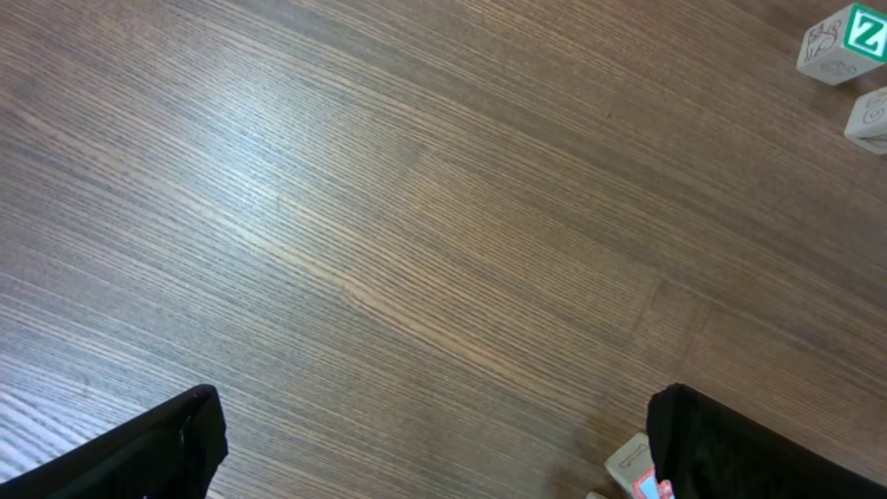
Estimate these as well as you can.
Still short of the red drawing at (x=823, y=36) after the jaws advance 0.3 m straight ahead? no
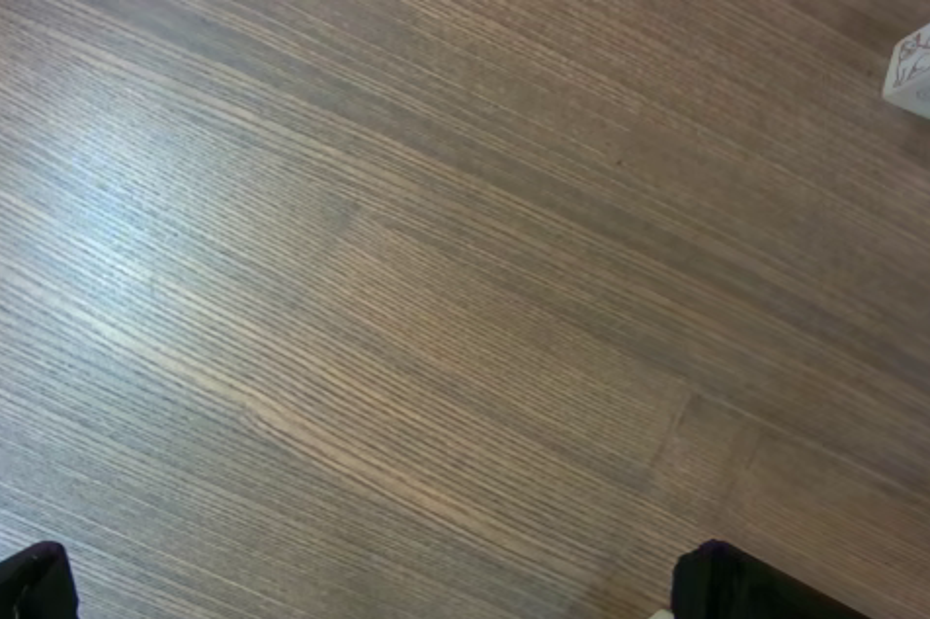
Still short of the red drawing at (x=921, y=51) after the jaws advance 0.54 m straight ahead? no
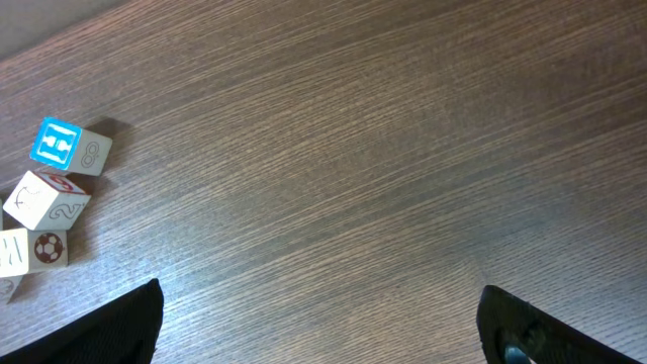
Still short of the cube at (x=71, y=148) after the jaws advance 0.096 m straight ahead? yes
